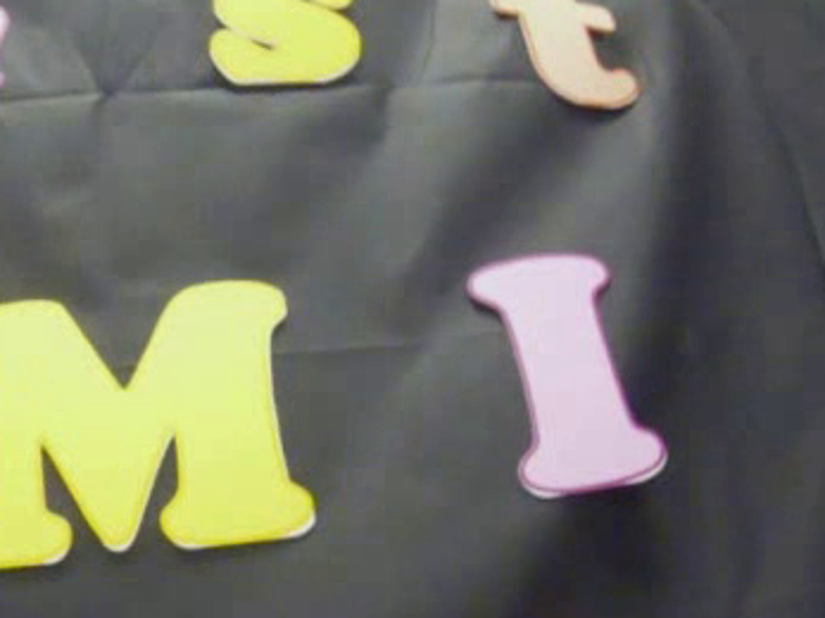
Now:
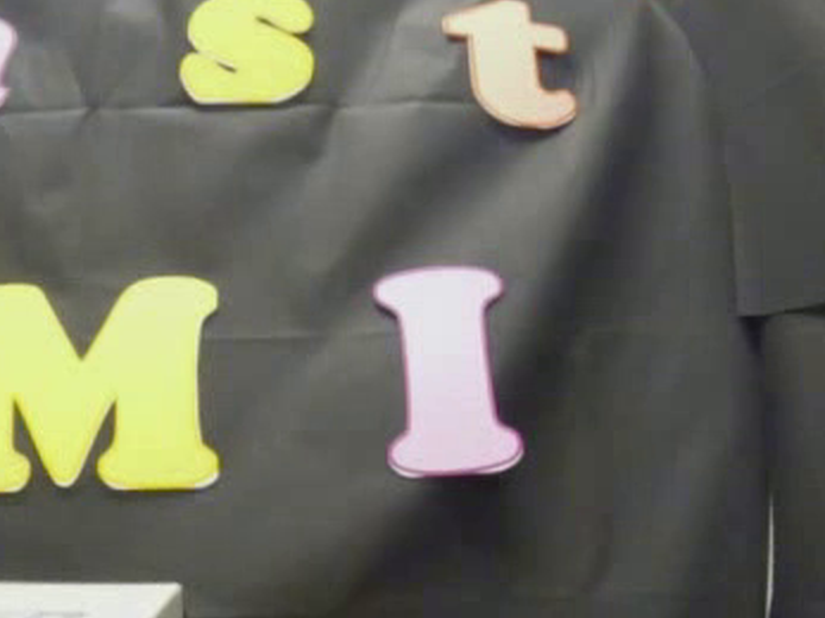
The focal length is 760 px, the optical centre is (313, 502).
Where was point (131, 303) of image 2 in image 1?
[180, 315]
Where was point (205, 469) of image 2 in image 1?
[298, 512]
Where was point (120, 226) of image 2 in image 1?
[154, 227]
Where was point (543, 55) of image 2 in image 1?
[594, 35]
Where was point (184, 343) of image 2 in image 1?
[251, 360]
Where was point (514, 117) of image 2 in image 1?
[581, 96]
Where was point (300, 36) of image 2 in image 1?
[341, 12]
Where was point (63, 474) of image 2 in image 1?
[115, 534]
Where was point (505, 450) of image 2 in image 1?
[646, 456]
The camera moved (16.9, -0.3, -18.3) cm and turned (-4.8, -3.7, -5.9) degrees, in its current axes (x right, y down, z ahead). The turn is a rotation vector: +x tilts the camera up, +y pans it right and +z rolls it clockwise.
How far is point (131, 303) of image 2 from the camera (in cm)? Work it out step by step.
In image 1: (180, 315)
Lens distortion: too large to triangulate
Depth by eye ≈ 90.7 cm
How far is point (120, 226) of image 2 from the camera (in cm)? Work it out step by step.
In image 1: (154, 227)
Lens distortion: too large to triangulate
Depth by eye ≈ 90.1 cm
